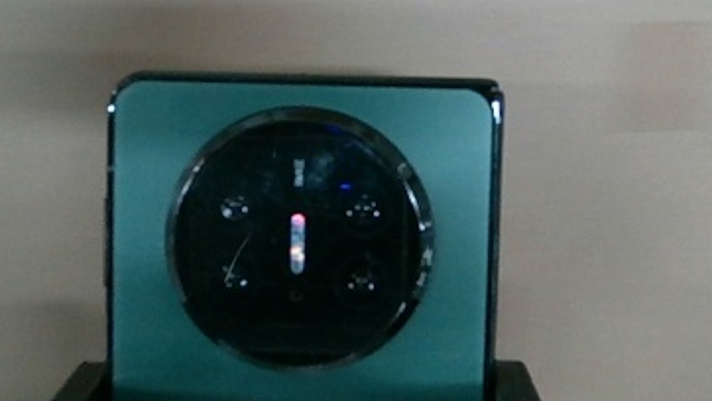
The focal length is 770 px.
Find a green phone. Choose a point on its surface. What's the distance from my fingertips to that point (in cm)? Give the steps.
Where the fingertips would meet: at (300, 390), depth ≈ 16.4 cm
Green phone: at (303, 333), depth ≈ 13.2 cm
Ahead = object depth - fingertip depth = 13.2 - 16.4 = -3.2 cm
Right of the fingertips ≈ 0.3 cm
Down from the fingertips ≈ -2.2 cm
Distance = √(ahead² + right² + down²) = √((-3.2)² + 0.3² + (-2.2)²) = 3.9 cm
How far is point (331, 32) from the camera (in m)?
0.188
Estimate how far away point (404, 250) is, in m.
0.131
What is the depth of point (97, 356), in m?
0.195
